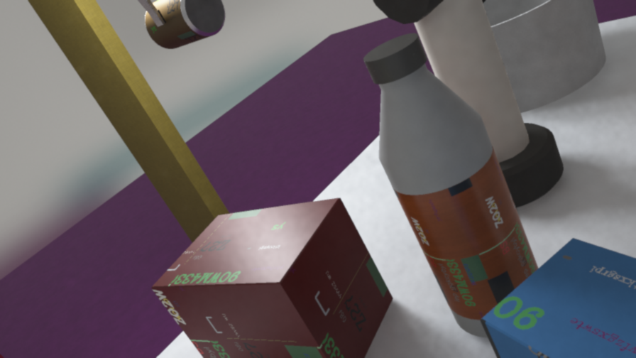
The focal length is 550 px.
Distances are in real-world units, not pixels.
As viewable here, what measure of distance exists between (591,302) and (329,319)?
0.16 m

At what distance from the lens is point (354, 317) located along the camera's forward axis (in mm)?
358

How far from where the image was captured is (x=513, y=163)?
1.359 ft

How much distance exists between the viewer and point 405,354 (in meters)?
0.35

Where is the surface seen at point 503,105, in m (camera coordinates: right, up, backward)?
(0.137, 0.054, -0.407)

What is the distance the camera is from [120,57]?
1458 millimetres

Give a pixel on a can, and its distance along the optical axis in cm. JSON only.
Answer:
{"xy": [185, 21], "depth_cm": 76.0}

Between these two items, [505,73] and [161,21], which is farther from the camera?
[161,21]

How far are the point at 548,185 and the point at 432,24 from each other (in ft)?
0.50

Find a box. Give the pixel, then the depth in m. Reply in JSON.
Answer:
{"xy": [278, 285], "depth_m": 0.309}

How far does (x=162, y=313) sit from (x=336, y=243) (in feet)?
7.92

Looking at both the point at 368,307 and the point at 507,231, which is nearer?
the point at 507,231

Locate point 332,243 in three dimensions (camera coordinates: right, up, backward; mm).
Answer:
(9, -41, -351)

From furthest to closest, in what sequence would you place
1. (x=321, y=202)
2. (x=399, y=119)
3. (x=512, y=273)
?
(x=321, y=202) → (x=512, y=273) → (x=399, y=119)

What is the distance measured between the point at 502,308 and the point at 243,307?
16.3 centimetres

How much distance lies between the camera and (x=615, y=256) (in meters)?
0.23

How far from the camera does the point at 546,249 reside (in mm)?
371

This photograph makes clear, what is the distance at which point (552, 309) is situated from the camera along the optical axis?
0.23m

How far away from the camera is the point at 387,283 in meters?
0.42

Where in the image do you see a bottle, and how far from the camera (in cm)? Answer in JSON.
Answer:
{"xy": [448, 184], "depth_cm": 28.2}
